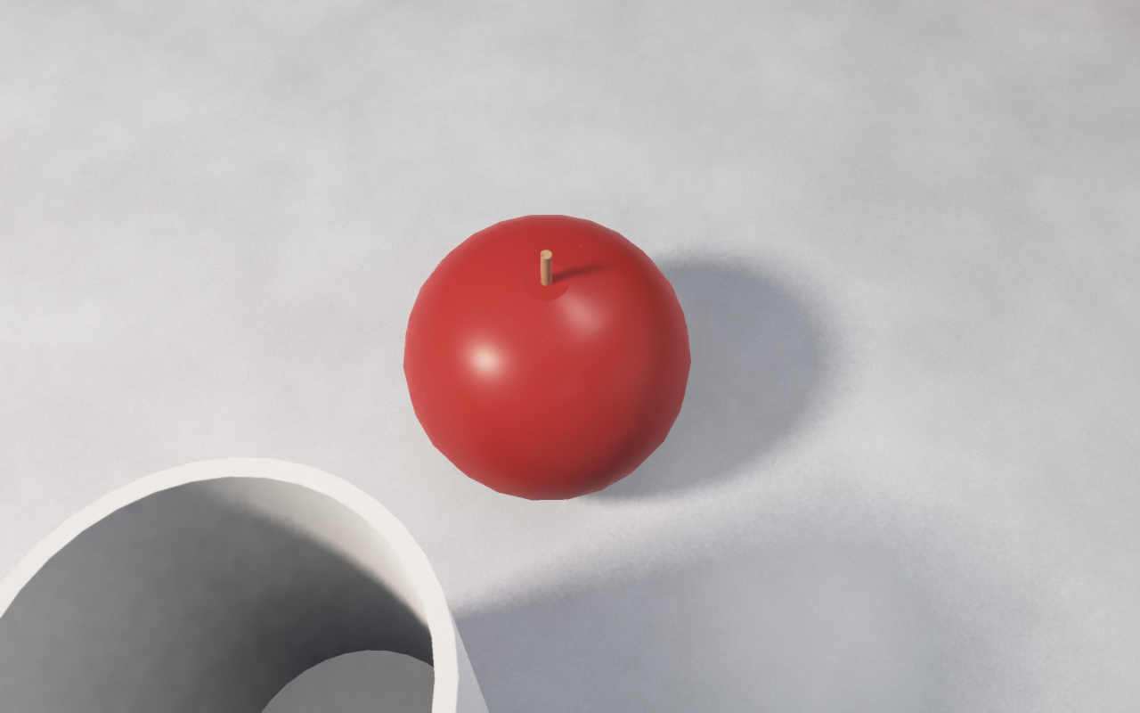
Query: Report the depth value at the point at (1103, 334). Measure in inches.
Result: 11
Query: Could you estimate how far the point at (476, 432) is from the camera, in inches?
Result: 8
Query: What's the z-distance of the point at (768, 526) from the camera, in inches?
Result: 10
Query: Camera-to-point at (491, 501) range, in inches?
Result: 10
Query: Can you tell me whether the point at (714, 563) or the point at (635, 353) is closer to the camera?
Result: point at (635, 353)
